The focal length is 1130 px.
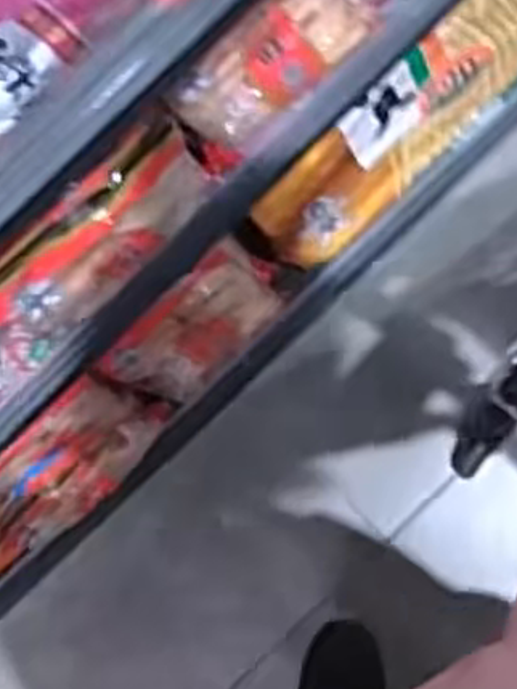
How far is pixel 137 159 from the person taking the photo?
0.736m

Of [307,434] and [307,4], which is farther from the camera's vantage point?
[307,434]

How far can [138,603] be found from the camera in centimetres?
147.0

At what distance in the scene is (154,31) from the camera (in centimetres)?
63.6

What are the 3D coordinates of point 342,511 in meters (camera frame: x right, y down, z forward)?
(0.108, 0.213, 1.451)

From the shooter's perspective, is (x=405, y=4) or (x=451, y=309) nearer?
(x=405, y=4)

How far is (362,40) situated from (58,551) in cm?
84.8

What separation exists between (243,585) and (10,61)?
3.471 feet

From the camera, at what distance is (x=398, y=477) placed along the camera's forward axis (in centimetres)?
142.7

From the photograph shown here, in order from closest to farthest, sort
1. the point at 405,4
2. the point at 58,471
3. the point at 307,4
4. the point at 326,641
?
the point at 307,4, the point at 405,4, the point at 58,471, the point at 326,641

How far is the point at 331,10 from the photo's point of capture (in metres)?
0.862

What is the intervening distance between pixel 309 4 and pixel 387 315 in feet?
2.073

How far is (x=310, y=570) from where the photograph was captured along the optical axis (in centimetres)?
146.9

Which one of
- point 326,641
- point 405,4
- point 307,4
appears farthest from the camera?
point 326,641

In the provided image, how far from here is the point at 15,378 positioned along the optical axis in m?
0.933

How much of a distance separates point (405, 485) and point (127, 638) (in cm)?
40.9

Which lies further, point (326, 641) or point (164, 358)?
point (326, 641)

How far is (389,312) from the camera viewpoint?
1.411m

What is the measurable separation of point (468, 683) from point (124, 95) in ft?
1.303

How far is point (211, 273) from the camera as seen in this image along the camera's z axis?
1.139m

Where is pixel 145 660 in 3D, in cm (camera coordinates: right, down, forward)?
(-14.6, 40.8, 147.2)

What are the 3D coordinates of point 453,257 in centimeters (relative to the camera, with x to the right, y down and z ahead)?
(24.1, -10.7, 139.6)

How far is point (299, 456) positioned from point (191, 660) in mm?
299
